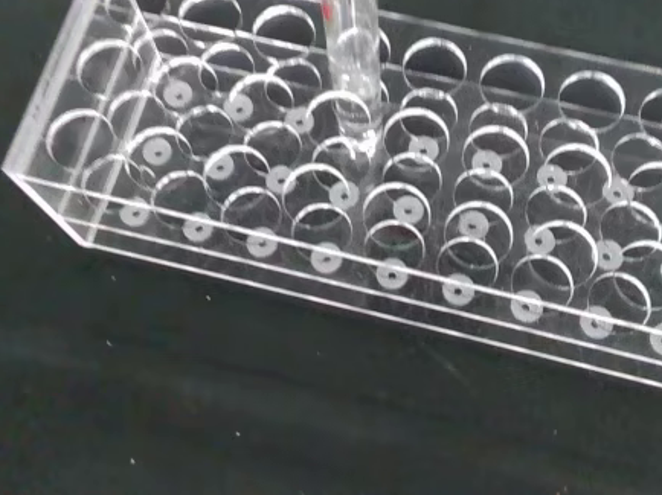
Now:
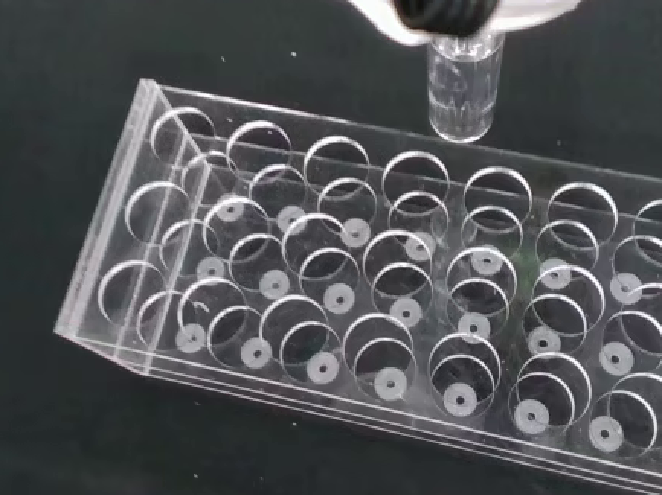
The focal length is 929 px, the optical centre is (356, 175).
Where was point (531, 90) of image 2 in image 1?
out of view
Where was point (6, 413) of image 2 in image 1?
out of view
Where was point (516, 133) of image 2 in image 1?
hidden
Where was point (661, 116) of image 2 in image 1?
[590, 22]
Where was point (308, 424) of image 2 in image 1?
[247, 293]
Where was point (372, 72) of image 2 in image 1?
out of view
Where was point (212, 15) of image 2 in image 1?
out of view
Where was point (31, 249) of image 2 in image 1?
out of view
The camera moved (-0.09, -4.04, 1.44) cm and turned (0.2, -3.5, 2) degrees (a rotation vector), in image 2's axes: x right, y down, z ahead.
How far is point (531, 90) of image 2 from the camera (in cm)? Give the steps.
Same point in image 1: out of view, so can't triangulate
Depth by eye ≈ 35.3 cm
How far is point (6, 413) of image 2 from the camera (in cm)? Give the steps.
Same point in image 1: out of view, so can't triangulate
Depth by eye ≈ 32.5 cm
